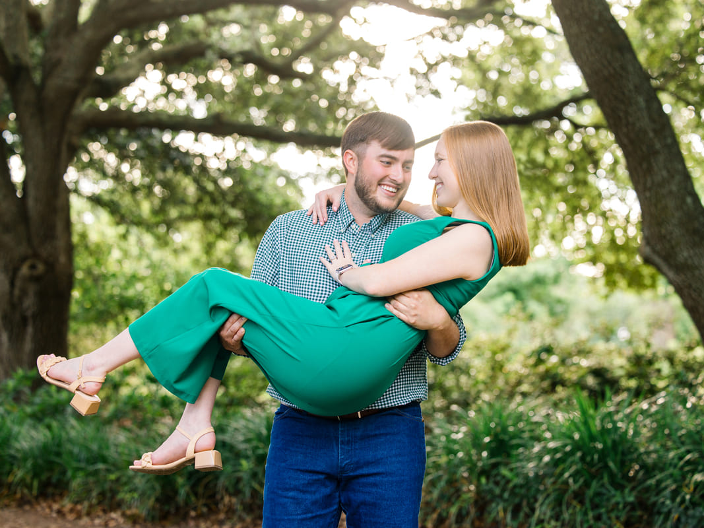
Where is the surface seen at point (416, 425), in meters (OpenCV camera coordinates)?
(0.24, 0.59, 2.30)

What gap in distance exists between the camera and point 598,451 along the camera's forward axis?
398cm

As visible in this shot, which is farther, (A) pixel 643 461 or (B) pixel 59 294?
(B) pixel 59 294

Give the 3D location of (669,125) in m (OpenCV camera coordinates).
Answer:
(2.43, -1.06, 4.76)

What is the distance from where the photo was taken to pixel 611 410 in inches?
167

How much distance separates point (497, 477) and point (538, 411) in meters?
0.99

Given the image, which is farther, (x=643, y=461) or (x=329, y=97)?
(x=329, y=97)

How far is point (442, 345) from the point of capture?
225 centimetres

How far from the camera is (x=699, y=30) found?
663 cm

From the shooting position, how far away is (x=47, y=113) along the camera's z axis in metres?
6.85

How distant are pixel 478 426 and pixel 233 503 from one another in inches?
75.8

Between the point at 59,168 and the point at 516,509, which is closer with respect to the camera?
the point at 516,509

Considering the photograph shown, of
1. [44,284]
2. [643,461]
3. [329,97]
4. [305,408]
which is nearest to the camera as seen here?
[305,408]

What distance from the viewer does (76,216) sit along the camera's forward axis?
40.9ft

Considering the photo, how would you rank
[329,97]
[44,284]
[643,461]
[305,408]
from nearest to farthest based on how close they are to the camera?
[305,408], [643,461], [44,284], [329,97]

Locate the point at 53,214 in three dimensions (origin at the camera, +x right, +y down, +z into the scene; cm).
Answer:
(-323, -54, 680)

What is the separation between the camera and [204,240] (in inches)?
410

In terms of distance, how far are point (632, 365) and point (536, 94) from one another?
425 cm

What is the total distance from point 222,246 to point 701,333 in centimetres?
822

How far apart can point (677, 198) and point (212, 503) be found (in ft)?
13.8

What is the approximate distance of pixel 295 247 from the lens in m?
2.47

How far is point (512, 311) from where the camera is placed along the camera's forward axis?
9.68m

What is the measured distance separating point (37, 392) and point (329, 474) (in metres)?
4.88
